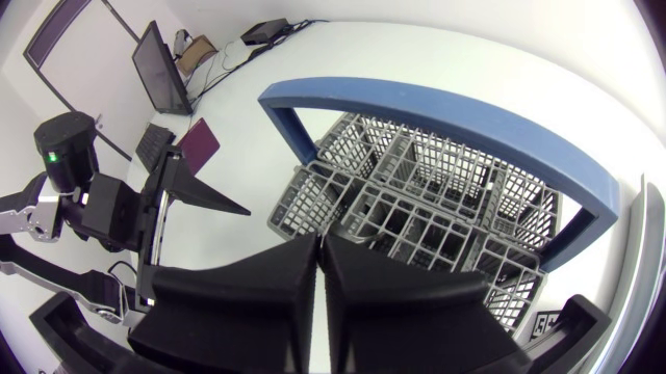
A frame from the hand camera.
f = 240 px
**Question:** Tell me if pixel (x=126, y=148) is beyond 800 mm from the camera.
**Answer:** yes

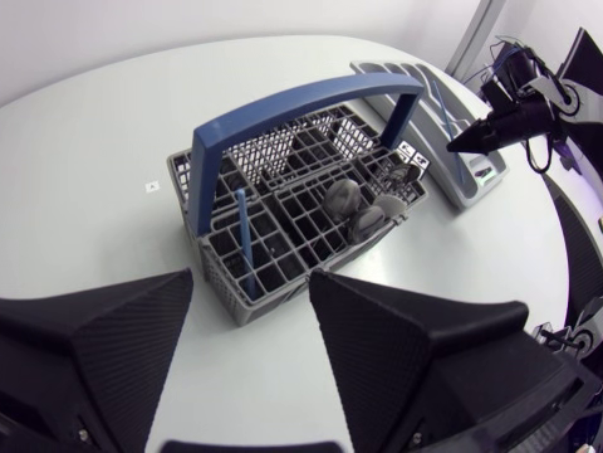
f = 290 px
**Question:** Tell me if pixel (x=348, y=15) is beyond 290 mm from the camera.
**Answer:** yes

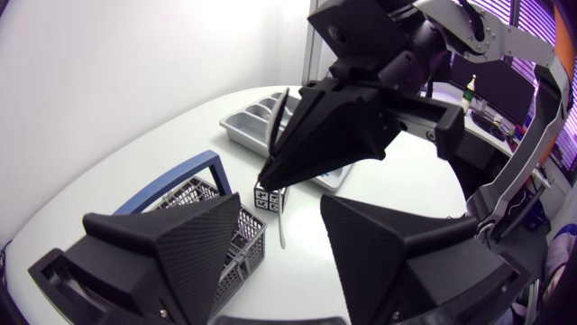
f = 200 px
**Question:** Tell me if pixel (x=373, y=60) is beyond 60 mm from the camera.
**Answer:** yes

